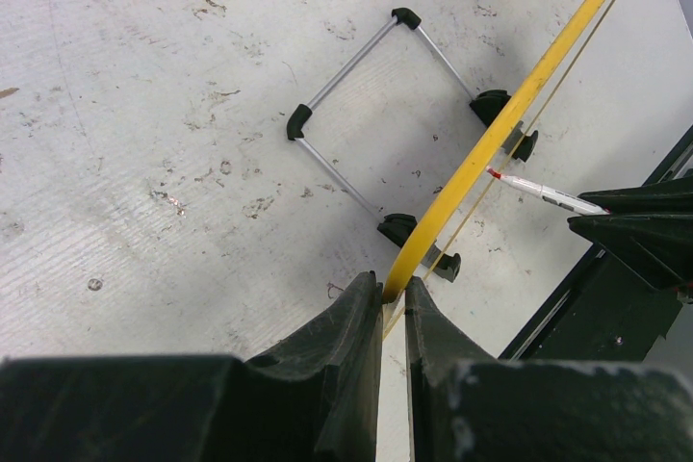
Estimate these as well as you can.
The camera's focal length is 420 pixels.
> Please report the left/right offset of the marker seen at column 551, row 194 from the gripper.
Close to 105 mm to the right.
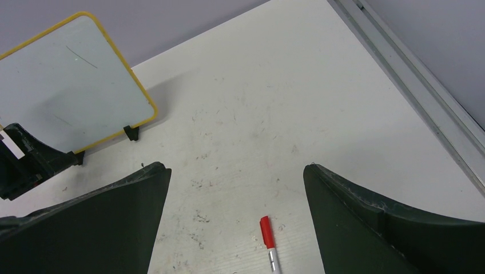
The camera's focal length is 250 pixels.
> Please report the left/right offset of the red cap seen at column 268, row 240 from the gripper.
Close to 40 mm to the right.
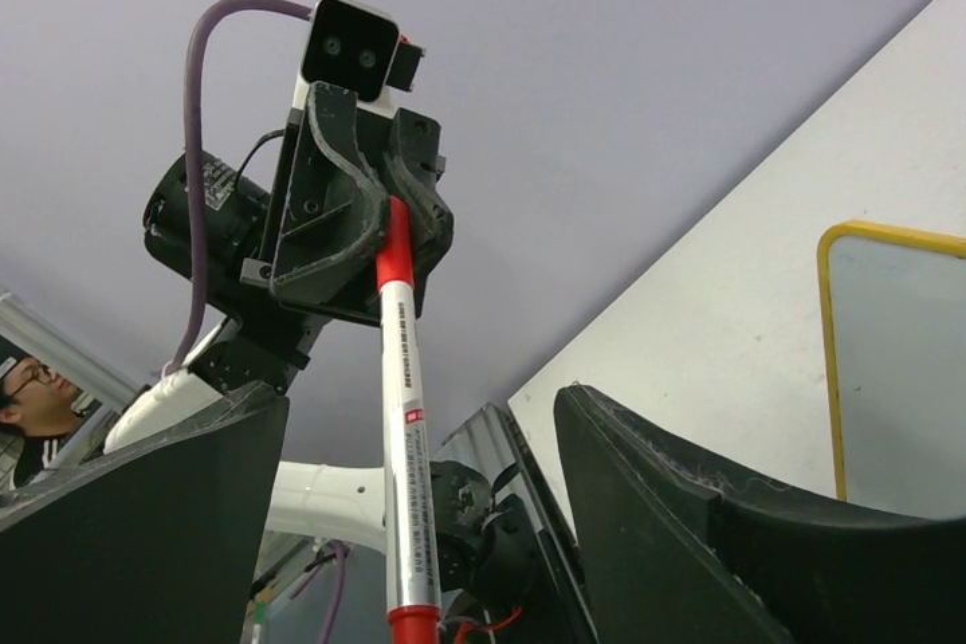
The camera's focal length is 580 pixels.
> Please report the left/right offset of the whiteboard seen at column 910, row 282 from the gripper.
Close to 192 mm to the right.
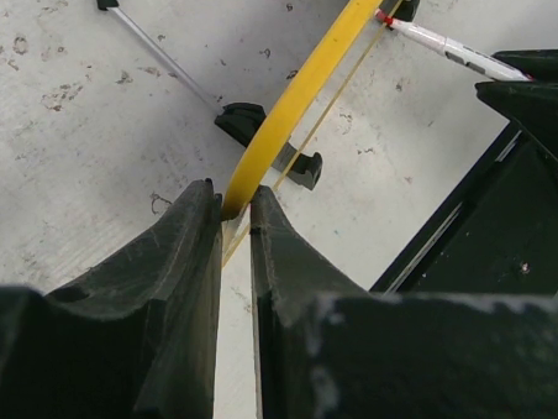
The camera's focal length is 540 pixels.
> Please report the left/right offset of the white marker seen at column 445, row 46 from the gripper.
Close to 107 mm to the right.
